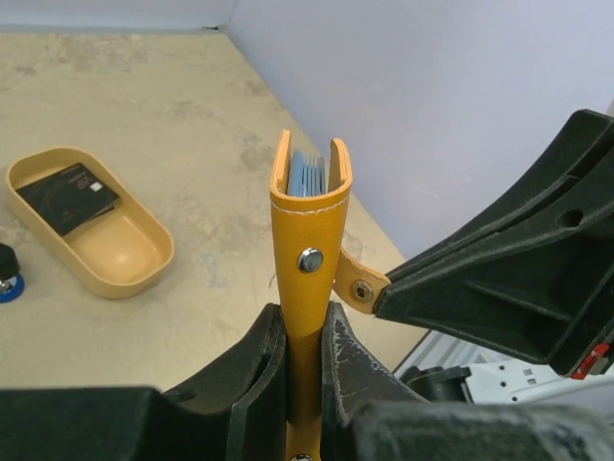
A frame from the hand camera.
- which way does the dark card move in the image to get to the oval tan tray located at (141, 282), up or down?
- Down.
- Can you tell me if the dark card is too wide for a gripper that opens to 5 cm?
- Yep.
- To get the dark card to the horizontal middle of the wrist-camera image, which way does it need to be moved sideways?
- Right.
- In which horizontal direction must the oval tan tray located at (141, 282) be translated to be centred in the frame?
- Right.
